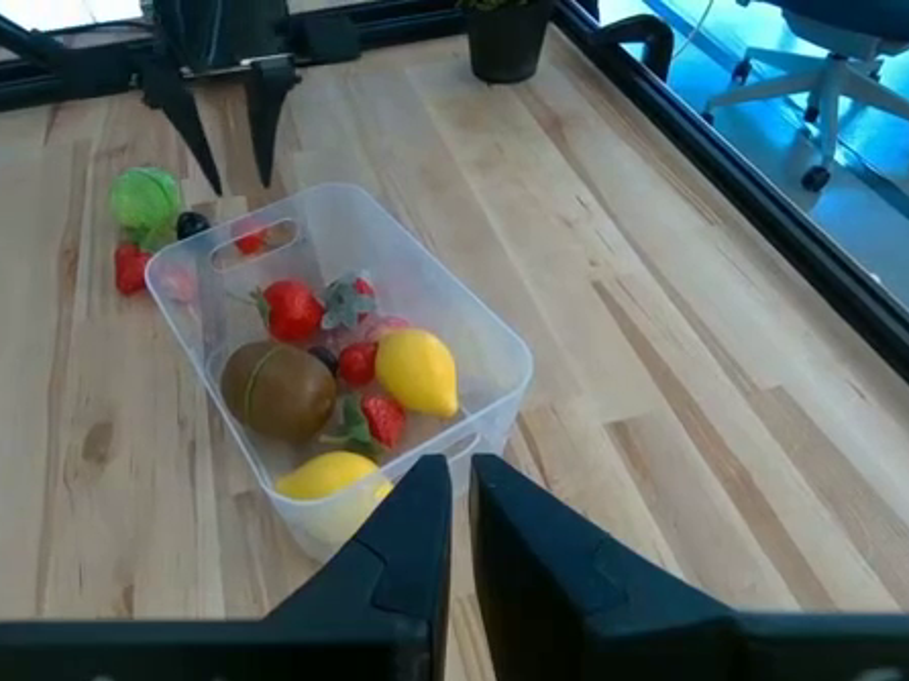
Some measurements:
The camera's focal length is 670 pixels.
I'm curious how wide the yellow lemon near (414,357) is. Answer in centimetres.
4.1
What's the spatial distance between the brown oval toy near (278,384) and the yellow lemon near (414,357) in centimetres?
7.7
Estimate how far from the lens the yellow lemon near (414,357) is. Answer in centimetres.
33.1
